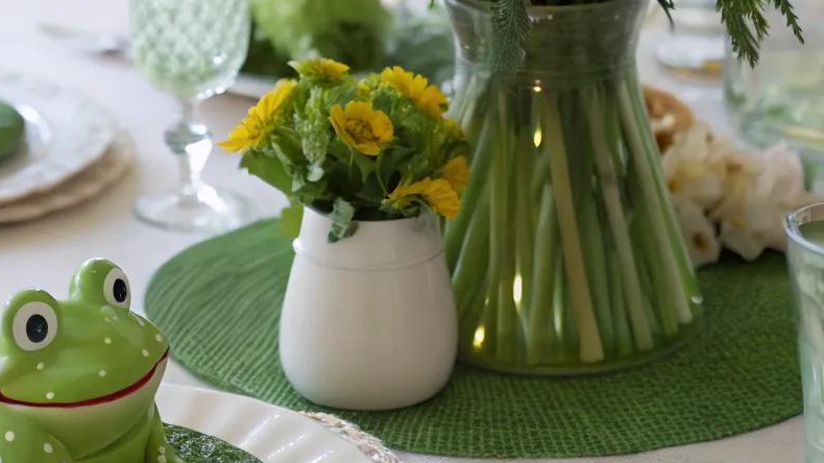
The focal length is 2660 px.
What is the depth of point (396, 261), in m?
1.211
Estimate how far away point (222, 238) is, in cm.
142.8
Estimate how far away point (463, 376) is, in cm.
125.9
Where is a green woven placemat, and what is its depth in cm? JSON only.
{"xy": [491, 405], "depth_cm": 122.8}
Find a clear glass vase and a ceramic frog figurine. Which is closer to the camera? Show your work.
Clear glass vase: at (565, 198), depth ≈ 126.0 cm
Ceramic frog figurine: at (45, 428), depth ≈ 105.6 cm
Compare the depths: 105.6 < 126.0
Closer to the camera: ceramic frog figurine
